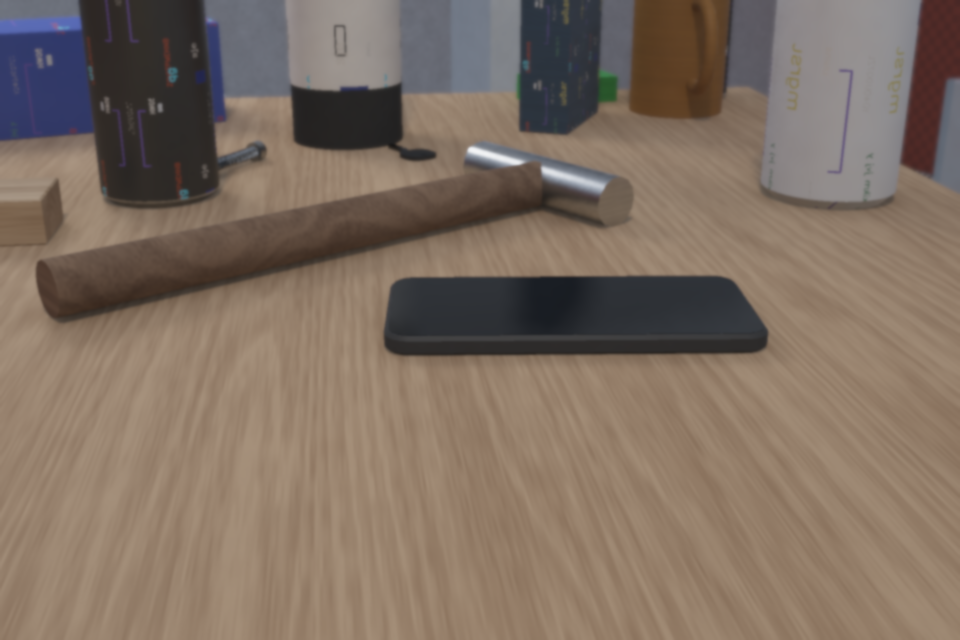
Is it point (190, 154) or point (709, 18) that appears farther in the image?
point (709, 18)

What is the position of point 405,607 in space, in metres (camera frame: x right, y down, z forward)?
(-0.019, 0.073, 0.295)

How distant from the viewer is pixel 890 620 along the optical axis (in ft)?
0.951

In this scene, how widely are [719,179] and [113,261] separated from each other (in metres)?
0.375

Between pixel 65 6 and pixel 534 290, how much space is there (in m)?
3.055

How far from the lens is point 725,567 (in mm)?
312

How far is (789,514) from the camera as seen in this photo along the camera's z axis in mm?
337

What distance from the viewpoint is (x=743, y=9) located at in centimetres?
440.5

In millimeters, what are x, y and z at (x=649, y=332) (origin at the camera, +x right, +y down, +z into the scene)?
(65, 5, 448)

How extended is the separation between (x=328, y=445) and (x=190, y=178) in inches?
12.20

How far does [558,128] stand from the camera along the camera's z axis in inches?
32.35

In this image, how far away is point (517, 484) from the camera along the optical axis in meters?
0.354

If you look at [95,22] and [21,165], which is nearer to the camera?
[95,22]

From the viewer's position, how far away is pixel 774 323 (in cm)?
48.0

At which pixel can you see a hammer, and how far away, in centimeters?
(330, 228), 54.7 centimeters

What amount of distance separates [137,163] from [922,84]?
4.173m

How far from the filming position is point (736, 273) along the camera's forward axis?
540 millimetres

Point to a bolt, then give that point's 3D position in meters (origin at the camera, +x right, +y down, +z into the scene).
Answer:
[244, 155], at (-0.148, -0.103, 0.731)

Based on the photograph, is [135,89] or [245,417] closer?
[245,417]
